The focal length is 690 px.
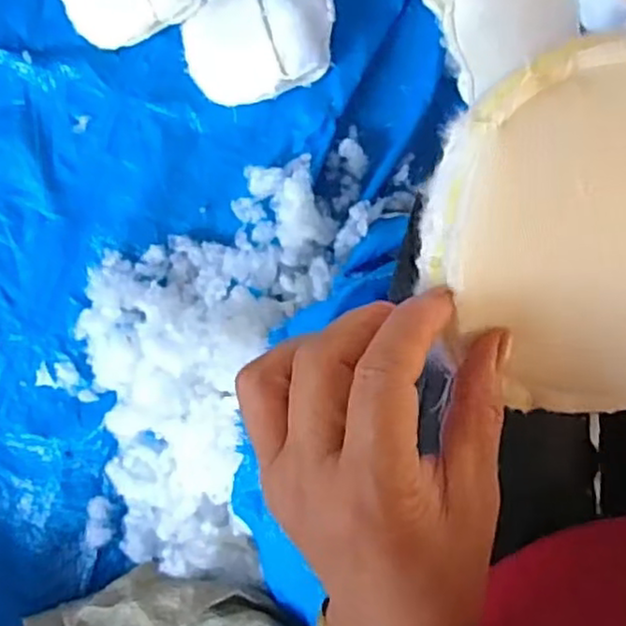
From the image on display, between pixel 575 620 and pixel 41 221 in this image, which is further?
pixel 41 221

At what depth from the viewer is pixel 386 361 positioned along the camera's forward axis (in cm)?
20.9

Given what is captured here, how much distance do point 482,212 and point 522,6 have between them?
1.933 feet

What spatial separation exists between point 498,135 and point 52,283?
2.504 feet

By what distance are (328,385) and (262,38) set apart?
0.655 meters

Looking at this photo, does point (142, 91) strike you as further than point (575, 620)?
Yes

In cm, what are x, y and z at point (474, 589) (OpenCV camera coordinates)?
(5.5, 9.4, 23.4)

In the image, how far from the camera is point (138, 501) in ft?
2.551

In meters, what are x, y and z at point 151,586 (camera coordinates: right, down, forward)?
(-0.171, 0.290, 0.755)

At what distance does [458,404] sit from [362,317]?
0.047 metres

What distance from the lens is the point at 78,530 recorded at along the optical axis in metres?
0.878

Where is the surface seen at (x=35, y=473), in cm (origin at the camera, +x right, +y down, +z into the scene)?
(-34.2, 19.8, 88.3)

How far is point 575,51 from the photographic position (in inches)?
8.33

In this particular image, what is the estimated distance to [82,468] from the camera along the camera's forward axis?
2.808 ft

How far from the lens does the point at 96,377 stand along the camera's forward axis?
0.807 meters

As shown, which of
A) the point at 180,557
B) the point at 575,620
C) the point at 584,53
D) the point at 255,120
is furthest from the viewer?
the point at 255,120

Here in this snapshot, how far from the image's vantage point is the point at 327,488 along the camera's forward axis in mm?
219

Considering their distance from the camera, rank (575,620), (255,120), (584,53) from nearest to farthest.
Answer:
(584,53), (575,620), (255,120)

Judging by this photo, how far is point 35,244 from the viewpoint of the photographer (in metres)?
0.875

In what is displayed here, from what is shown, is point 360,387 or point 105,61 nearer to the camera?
point 360,387

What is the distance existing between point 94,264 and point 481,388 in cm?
69.9

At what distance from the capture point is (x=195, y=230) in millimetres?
842

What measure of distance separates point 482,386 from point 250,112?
664mm
